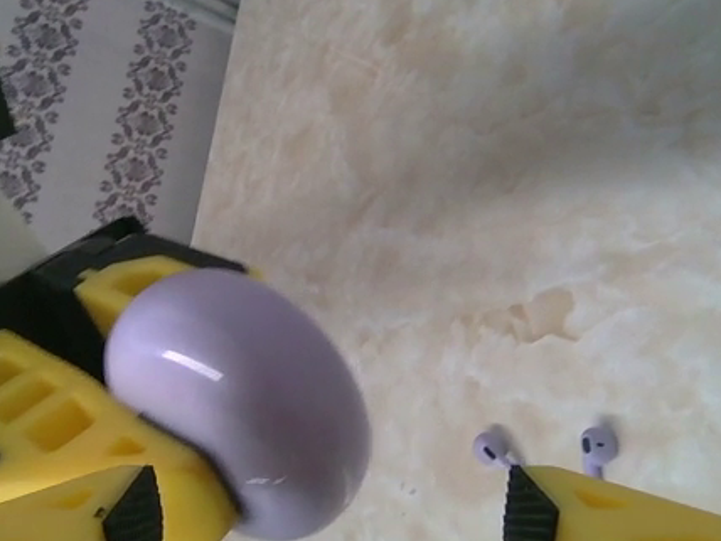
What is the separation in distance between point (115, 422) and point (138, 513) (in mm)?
28

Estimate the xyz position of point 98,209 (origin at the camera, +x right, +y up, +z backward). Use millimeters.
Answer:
(-308, 71, -763)

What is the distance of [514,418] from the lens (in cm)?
33.6

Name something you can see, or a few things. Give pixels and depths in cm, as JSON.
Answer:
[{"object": "charging case", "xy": [238, 401], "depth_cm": 9.6}]

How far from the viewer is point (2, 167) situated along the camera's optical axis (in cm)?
70.4

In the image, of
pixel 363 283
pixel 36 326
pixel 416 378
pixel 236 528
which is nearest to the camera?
pixel 236 528

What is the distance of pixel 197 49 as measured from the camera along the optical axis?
2.772 ft

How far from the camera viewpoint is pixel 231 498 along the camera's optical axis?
105 millimetres

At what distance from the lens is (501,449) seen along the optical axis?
0.331 meters

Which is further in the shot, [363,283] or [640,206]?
[363,283]

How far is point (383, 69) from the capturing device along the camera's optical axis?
507mm

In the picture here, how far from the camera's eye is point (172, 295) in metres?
0.102

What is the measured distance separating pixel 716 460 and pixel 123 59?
75.6 centimetres

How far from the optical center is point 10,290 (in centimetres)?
15.2

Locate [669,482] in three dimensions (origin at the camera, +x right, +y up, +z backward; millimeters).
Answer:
(121, -83, -267)

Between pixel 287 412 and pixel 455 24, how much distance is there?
1.324 ft

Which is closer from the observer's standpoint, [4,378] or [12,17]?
[4,378]

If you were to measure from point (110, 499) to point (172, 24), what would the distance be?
0.849 m
